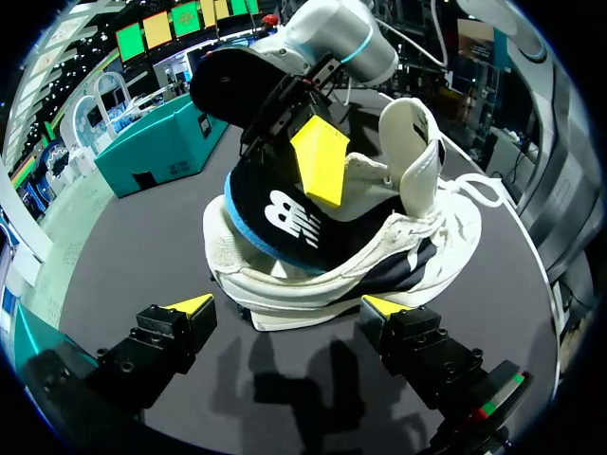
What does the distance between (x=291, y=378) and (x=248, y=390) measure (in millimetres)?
42

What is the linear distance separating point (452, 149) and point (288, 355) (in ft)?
1.799

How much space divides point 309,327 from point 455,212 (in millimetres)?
179

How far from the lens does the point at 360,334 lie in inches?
6.36

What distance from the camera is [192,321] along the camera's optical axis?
71mm

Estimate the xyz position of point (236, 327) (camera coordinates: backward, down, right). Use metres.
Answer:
(-0.178, 0.101, -0.061)

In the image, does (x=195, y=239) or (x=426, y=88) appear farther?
(x=426, y=88)

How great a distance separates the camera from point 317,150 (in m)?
0.092

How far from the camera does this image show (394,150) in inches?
4.67

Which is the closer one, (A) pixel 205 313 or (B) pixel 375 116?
(A) pixel 205 313

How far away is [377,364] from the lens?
0.139m

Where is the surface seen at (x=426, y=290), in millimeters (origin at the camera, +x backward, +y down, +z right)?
(-156, 61, 124)

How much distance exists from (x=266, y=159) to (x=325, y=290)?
107mm

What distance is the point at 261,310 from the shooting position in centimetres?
14.5

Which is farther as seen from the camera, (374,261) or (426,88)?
(426,88)

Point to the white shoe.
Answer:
(428, 237)

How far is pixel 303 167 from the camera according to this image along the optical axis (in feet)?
0.305

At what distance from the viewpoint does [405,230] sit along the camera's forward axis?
109 millimetres
